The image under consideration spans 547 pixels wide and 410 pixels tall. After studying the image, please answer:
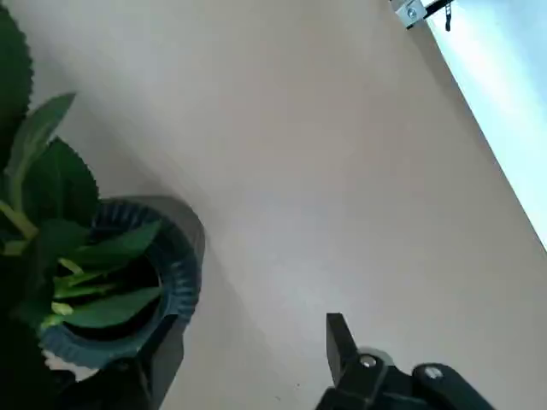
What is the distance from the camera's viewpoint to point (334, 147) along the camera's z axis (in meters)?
0.396

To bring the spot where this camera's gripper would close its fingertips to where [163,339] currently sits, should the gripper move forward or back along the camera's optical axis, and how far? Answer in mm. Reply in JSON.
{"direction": "back", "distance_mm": 32}

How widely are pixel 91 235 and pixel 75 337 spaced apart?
69 millimetres

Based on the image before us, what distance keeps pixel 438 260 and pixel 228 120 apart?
12.60 inches

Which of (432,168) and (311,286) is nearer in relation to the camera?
(311,286)

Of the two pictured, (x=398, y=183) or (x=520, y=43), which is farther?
(x=520, y=43)

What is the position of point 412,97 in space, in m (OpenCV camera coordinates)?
(0.173, -0.137, 0.414)

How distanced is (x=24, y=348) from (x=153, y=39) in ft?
1.112

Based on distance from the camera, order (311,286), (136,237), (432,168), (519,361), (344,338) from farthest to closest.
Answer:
1. (519,361)
2. (432,168)
3. (311,286)
4. (136,237)
5. (344,338)

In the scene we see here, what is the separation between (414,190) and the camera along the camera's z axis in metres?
0.419

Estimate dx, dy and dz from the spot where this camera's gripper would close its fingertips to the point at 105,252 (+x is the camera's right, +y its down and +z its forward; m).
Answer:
(-0.090, -0.028, 0.035)

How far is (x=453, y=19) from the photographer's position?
42.2cm

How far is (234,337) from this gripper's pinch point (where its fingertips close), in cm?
24.9

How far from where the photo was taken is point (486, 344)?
44.9 centimetres

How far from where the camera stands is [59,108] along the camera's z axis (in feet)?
0.563

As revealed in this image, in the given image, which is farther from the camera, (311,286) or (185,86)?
(311,286)

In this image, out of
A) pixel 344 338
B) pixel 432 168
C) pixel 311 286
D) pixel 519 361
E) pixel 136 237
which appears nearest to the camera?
pixel 344 338

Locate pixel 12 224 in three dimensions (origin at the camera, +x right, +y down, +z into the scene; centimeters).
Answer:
(-11.6, 0.8, 14.5)

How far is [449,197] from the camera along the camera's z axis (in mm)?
429

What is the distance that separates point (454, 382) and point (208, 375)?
343 millimetres

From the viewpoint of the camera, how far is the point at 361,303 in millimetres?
410

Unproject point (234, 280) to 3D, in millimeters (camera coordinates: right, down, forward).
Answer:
(-46, 85, 379)

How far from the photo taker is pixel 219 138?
0.370 meters

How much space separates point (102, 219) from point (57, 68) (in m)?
0.210

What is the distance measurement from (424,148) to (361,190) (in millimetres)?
102

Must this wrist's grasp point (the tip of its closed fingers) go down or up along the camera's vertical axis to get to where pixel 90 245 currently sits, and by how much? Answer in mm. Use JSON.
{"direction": "up", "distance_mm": 31}

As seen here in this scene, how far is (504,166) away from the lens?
44.4 centimetres
